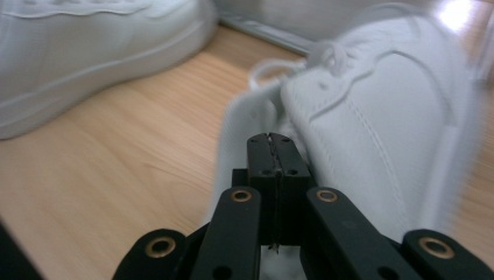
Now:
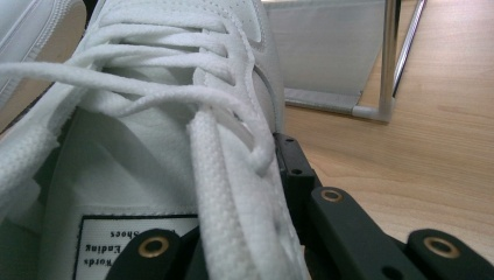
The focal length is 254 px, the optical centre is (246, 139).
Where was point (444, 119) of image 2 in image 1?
out of view
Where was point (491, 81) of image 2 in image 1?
out of view
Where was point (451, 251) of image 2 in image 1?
on the gripper
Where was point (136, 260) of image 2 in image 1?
on the gripper
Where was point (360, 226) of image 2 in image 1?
on the gripper
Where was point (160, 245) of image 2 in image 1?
on the gripper
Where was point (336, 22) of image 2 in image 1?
out of view
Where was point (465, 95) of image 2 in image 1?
out of view
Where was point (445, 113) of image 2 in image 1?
out of view
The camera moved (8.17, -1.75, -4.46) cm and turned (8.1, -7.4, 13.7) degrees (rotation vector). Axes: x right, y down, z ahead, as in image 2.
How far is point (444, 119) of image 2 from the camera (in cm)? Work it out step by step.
Same point in image 1: out of view, so can't triangulate
Estimated depth ≈ 23.4 cm
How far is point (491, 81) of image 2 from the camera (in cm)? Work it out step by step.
Same point in image 1: out of view, so can't triangulate
Estimated depth ≈ 24.6 cm
